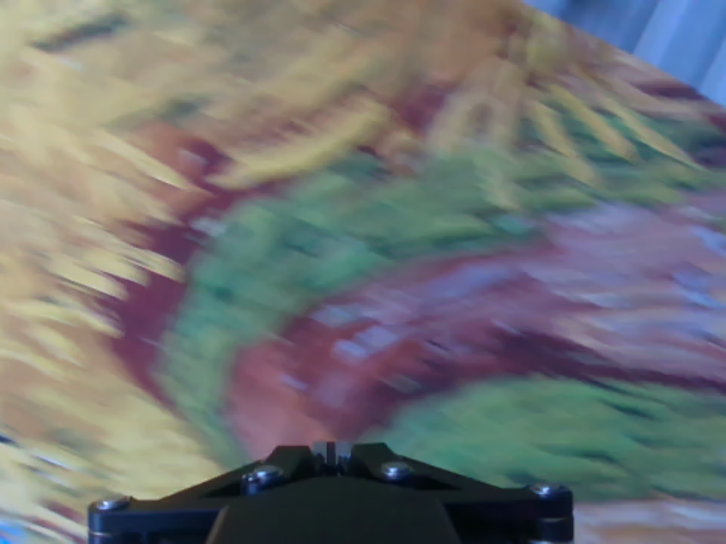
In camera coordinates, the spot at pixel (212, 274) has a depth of 39.3 cm.
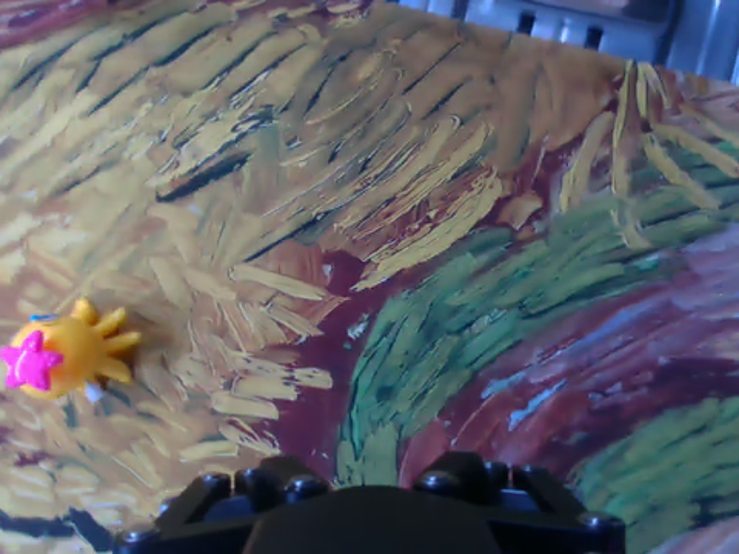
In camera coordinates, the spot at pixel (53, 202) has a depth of 42.7 cm.
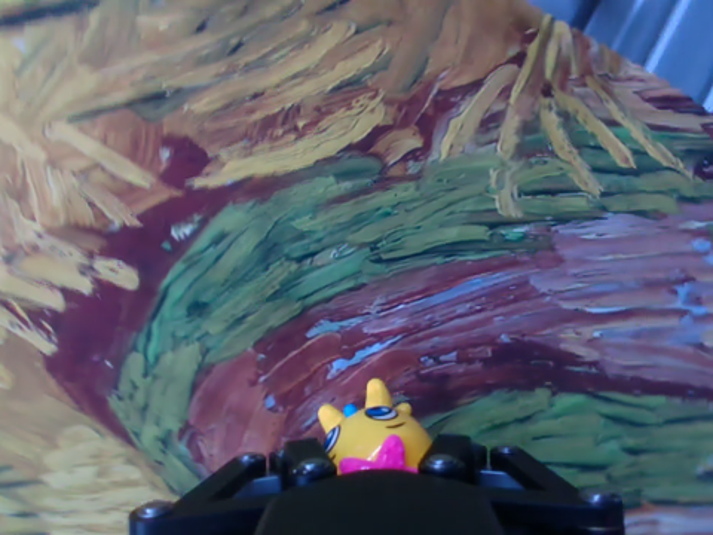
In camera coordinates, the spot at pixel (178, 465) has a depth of 34.7 cm.
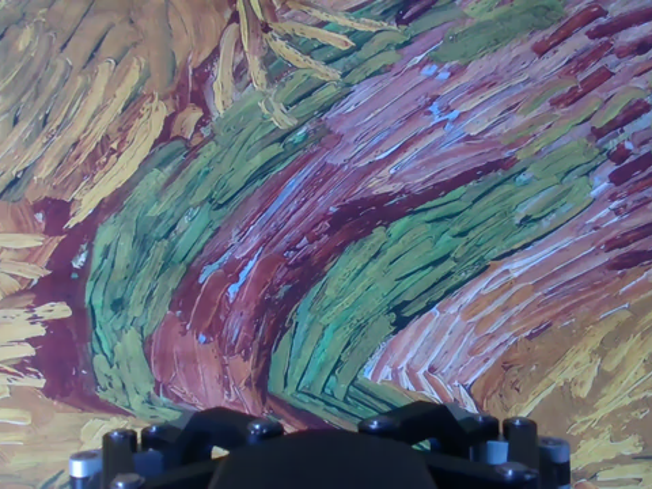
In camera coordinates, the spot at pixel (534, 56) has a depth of 42.5 cm.
